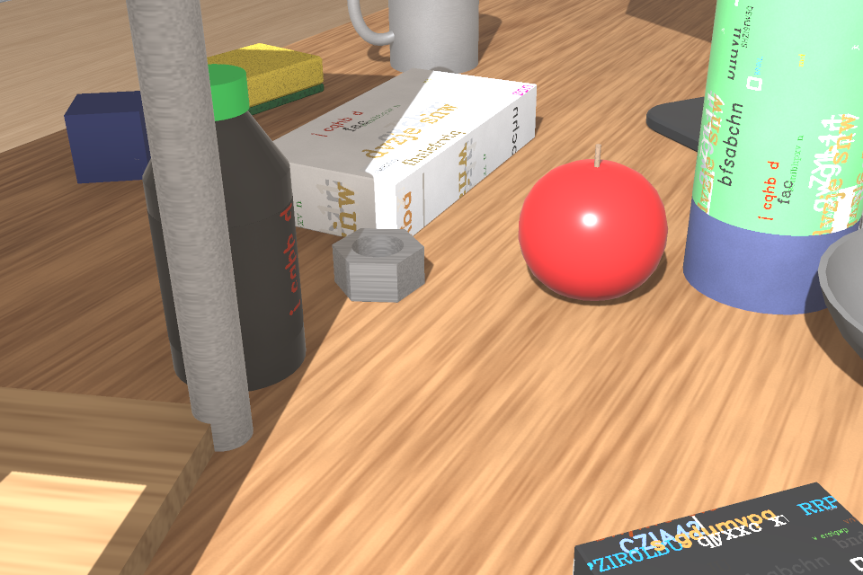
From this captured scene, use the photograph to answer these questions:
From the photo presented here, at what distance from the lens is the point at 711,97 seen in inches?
16.64

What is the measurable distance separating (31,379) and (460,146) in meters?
0.26

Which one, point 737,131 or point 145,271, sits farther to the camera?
point 145,271

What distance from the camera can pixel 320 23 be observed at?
3.58m

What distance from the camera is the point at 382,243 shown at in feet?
1.55

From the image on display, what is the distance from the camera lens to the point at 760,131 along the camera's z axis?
0.40m

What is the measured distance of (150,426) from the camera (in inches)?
13.66

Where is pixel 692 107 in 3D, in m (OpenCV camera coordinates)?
(0.184, -0.127, 0.671)

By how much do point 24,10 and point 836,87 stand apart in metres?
4.03

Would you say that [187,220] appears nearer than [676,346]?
Yes

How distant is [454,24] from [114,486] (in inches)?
21.35

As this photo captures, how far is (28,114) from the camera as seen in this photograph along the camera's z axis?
2667 millimetres

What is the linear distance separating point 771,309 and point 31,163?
460 mm

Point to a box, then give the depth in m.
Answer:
[404, 150], 0.523 m

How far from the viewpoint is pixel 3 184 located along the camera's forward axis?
58.6cm

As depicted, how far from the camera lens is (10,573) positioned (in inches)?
11.17

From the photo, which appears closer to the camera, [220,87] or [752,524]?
[752,524]

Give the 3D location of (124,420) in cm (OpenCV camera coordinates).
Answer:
(-11.2, 4.9, 35.0)
